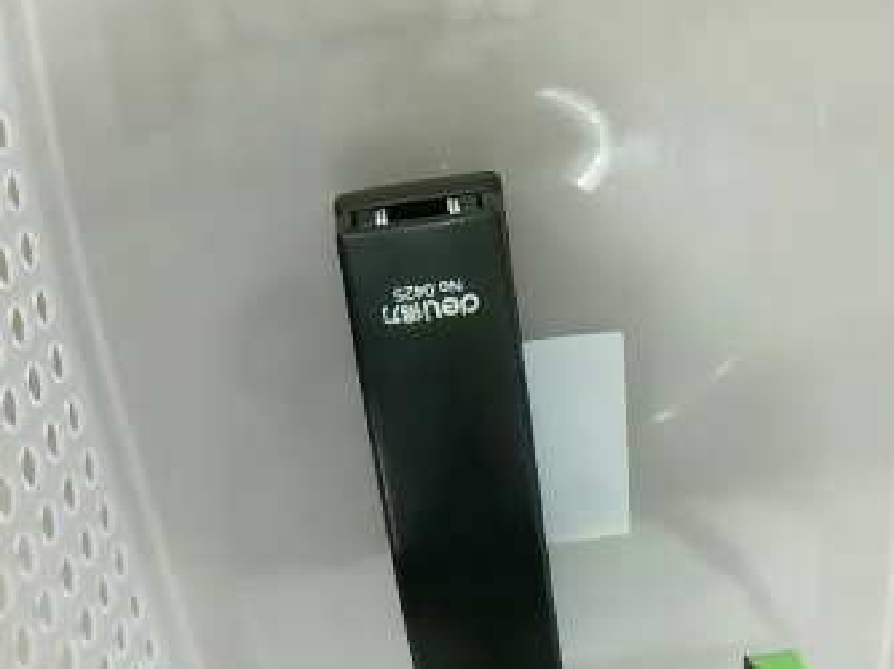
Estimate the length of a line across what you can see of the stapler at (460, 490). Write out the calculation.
Real size: about 2.7 cm
Opposite edges: (382, 501), (539, 480)
Size in the image = sqrt((539 - 382)^2 + (501 - 480)^2) = 158 px
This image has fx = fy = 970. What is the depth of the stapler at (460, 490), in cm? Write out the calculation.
Distance = focal length * real size / size in the image = 970 * 2.7 / 158 = 16.6 cm
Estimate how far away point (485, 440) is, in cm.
16.4
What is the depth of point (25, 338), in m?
0.17
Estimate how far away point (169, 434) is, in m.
0.21
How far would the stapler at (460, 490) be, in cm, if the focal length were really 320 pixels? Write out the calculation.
Distance = focal length * real size / size in the image = 320 * 2.7 / 158 = 5.5 cm
